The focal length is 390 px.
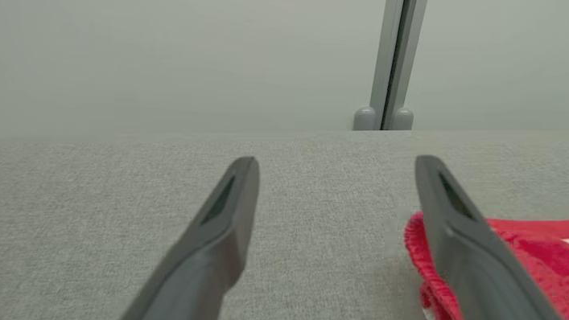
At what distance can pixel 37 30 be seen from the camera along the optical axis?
0.600 meters

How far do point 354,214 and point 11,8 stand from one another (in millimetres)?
580

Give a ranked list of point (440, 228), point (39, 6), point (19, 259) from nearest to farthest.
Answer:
point (440, 228)
point (19, 259)
point (39, 6)

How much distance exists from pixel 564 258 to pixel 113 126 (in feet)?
2.169

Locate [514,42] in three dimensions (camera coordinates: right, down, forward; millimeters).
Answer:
(413, -212, 646)

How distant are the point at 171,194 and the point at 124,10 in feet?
1.360

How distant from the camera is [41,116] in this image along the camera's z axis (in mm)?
675

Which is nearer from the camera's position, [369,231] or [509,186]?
[369,231]

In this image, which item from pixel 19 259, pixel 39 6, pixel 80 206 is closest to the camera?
pixel 19 259

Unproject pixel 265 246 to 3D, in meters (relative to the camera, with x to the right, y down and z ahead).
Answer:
(-0.010, 0.051, 0.240)

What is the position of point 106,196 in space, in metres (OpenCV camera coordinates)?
(-0.117, 0.024, 0.284)

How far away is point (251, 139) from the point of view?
0.370 meters

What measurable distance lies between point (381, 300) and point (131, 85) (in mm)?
568

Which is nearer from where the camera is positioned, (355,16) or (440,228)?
(440,228)

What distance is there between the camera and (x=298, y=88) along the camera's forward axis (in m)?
0.677

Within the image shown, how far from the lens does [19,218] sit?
0.871 ft

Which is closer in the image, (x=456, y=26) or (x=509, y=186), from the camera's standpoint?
(x=509, y=186)

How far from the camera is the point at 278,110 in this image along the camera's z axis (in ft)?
2.289

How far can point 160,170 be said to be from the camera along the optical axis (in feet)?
1.031

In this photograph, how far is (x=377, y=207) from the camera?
0.884 feet

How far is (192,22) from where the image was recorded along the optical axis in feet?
1.985

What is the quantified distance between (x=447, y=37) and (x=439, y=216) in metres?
0.648

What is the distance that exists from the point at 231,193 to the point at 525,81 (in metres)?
0.778
